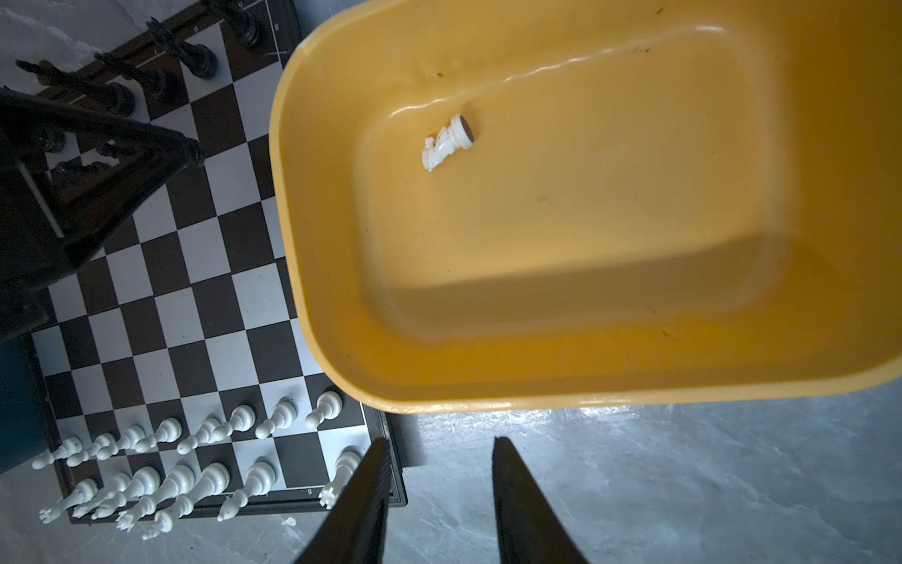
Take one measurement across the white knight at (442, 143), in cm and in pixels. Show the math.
Real size ≈ 3.0 cm
Opposite edges: (422, 156), (466, 129)
Apparent size = √((466 − 422)² + (156 − 129)²) = 52 px
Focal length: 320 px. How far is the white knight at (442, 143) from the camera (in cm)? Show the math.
Depth = focal length × real size ÷ apparent size = 320 × 3.0 ÷ 52 = 18.5 cm
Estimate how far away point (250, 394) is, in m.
0.217
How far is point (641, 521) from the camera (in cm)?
18.6
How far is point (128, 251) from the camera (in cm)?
23.0
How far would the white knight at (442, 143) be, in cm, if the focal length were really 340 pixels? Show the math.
Depth = focal length × real size ÷ apparent size = 340 × 3.0 ÷ 52 = 19.6 cm
